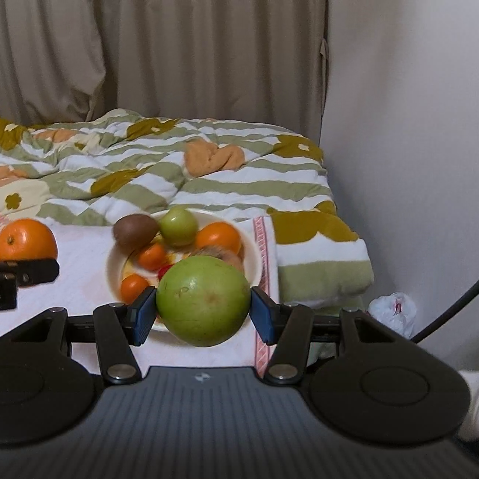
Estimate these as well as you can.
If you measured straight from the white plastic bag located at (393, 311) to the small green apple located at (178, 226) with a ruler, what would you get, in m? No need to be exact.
0.60 m
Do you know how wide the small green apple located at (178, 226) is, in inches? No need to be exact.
2 in
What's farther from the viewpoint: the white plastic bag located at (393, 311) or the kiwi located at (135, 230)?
The white plastic bag
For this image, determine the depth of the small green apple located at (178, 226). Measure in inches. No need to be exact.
15 in
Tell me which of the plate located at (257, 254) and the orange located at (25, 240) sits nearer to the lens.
The orange
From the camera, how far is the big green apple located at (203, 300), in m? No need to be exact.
0.12 m
